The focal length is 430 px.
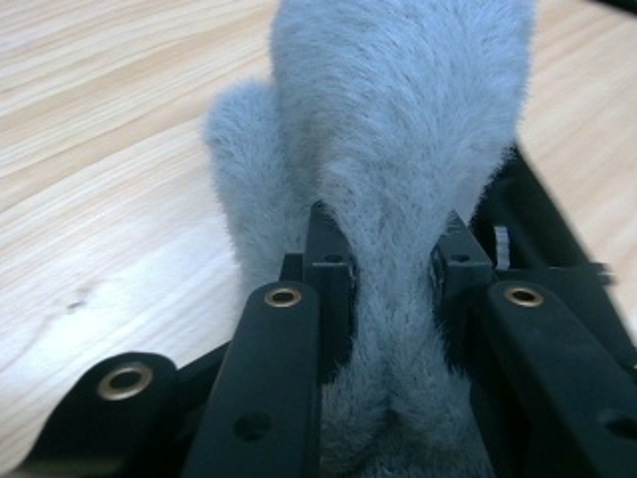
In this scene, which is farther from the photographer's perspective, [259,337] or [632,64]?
[632,64]

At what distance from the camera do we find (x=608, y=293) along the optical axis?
179 millimetres

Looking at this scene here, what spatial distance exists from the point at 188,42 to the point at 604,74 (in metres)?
0.24

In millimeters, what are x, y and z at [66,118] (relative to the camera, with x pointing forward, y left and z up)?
(216, 121, 58)

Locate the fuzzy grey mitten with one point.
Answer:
(393, 150)

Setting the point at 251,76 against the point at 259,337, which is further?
the point at 251,76

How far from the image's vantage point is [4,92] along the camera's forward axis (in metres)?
0.22

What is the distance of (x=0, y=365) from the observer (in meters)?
0.17

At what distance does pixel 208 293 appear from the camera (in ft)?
0.60

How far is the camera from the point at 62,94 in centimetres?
22.1

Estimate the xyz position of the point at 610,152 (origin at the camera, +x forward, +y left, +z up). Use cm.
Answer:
(22.4, -15.9, 4.7)

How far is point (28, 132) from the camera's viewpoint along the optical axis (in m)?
0.21

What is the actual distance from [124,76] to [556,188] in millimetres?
229

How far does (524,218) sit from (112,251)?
0.18m

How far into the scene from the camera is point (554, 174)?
8.52 inches

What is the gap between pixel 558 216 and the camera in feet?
0.64

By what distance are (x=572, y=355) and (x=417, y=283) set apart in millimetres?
35

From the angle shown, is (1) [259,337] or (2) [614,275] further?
(2) [614,275]
